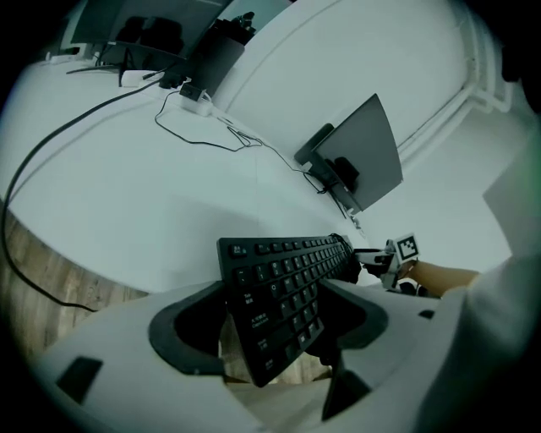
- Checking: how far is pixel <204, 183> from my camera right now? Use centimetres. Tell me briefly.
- I'd estimate 15.8 centimeters.
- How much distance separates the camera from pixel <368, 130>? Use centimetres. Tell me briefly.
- About 39.7 centimeters from the camera.
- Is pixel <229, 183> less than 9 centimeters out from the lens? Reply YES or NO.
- NO
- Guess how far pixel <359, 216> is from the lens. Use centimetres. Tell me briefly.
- Looks like 109.9 centimeters.
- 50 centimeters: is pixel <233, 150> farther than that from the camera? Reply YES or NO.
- NO
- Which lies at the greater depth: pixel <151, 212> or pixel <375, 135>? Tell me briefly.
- Pixel <375, 135>, it's more distant.
